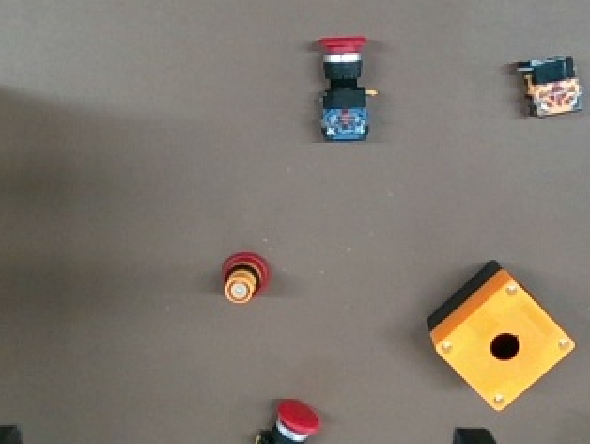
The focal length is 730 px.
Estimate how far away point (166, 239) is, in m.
0.604
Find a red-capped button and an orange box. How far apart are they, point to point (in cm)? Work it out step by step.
Red-capped button: at (295, 412), depth: about 60.3 cm
Orange box: at (491, 332), depth: about 53.8 cm
Offset across the image: about 16.4 cm
Depth offset = 60.3 - 53.8 = 6.5 cm
Distance = sqrt(offset across the image^2 + depth offset^2) = sqrt(16.4^2 + 6.5^2) = 17.6 cm
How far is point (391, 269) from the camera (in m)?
0.598
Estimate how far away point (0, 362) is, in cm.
63.1
